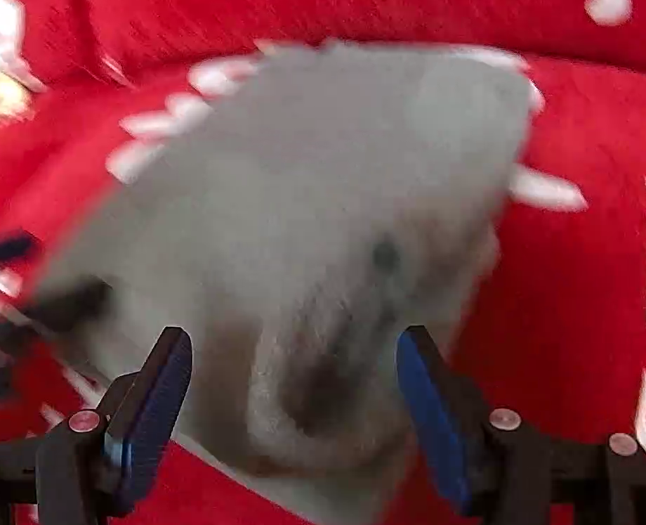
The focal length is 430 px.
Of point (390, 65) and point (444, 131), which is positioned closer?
point (444, 131)

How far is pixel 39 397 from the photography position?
0.218 meters

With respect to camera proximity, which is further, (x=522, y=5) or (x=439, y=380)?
(x=522, y=5)

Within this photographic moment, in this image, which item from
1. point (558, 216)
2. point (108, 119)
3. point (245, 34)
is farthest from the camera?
point (108, 119)

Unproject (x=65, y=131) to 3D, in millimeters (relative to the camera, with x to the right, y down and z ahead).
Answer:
(-355, -177, 501)

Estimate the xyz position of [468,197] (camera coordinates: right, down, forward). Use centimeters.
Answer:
(7.3, -3.1, 20.6)

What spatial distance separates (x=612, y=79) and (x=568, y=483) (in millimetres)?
310

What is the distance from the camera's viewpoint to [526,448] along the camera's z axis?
6.8cm

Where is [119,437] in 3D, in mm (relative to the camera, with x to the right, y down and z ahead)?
(-37, 34, 70)

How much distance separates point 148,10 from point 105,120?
140 mm

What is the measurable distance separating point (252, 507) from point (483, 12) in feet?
1.104

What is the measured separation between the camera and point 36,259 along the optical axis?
0.313m

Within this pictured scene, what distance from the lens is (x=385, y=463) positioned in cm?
15.4

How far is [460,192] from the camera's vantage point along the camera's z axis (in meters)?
0.206

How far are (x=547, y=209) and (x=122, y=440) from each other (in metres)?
0.216

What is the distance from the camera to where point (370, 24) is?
312 mm

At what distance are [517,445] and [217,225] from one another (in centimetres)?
16.9

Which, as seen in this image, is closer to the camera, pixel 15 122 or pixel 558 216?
pixel 558 216

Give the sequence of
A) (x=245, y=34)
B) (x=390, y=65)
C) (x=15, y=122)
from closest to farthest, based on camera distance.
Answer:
(x=390, y=65) → (x=245, y=34) → (x=15, y=122)

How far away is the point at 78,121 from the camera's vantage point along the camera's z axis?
0.508m

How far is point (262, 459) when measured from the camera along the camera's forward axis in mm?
157

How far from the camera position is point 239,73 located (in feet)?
1.308

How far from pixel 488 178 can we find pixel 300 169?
10.0cm
